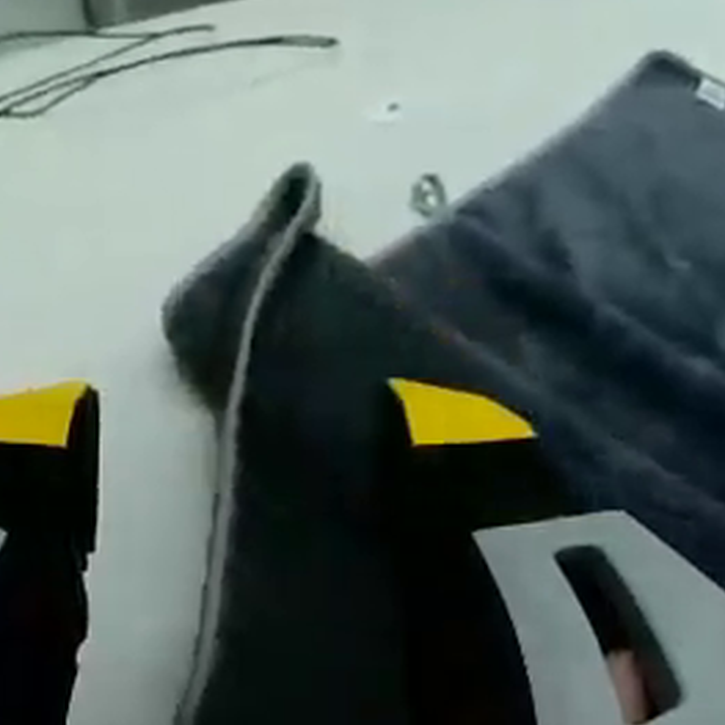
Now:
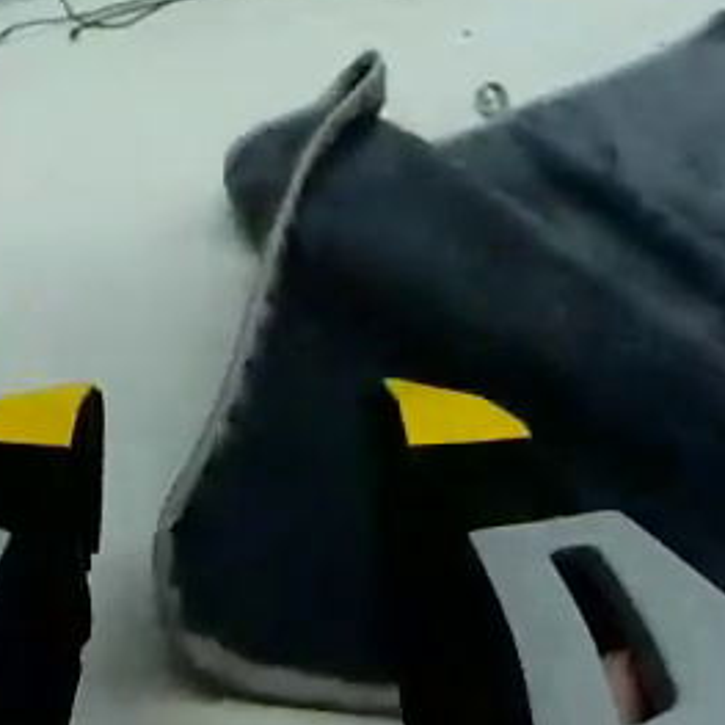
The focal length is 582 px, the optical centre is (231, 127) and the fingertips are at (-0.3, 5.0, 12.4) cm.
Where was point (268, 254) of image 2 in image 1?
[227, 434]
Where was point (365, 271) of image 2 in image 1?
[328, 445]
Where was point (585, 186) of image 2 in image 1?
[537, 297]
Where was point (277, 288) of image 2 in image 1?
[240, 477]
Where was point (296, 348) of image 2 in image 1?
[271, 527]
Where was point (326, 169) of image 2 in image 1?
[272, 318]
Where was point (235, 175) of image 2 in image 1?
[178, 333]
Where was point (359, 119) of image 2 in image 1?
[298, 249]
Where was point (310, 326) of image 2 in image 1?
[278, 508]
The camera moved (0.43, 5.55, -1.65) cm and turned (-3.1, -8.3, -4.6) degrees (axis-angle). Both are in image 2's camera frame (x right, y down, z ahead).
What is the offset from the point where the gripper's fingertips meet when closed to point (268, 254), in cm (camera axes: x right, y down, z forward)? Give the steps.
Same point in image 1: (227, 434)
Lens distortion: too large to triangulate
Estimated depth ~ 20.1 cm
Right of the camera = (x - centre x) * depth / focal length = (268 - 231) * 20.1 / 582 = 1.3 cm
Down from the camera = (y - centre y) * depth / focal length = (254 - 127) * 20.1 / 582 = 4.4 cm
From the fingertips = (right, down, depth) - fingertips = (1.3, 4.4, 20.1) - (-0.3, 5.0, 12.4) = (1.6, -0.6, 7.7) cm
Would closing now pinch that exact spot? no
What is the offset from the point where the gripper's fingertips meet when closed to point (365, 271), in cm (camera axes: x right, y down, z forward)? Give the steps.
Same point in image 1: (328, 445)
Lens distortion: too large to triangulate
Estimated depth ~ 20.0 cm
Right of the camera ~ 4.8 cm
Down from the camera ~ 5.2 cm
From the fingertips = (right, down, depth) - fingertips = (4.8, 5.2, 20.0) - (-0.3, 5.0, 12.4) = (5.1, 0.2, 7.6) cm
Would closing now pinch that exact spot? no
